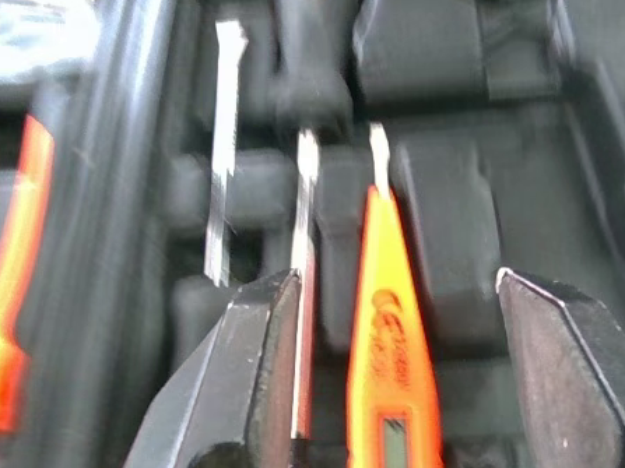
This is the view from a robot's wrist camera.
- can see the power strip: No
- slim orange tester screwdriver (x, y): (x=385, y=400)
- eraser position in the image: No eraser in view
- camera depth of pixel (x=403, y=341): 0.11 m
